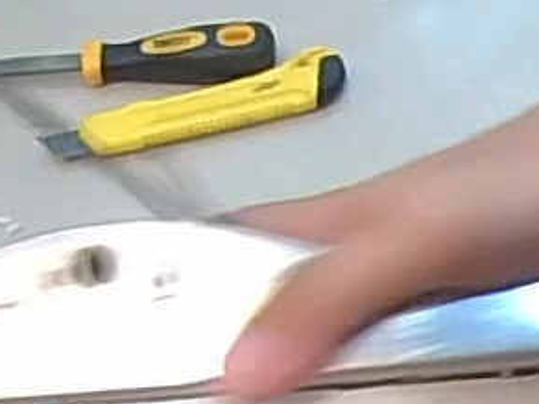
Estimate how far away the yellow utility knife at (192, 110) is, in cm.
60.3
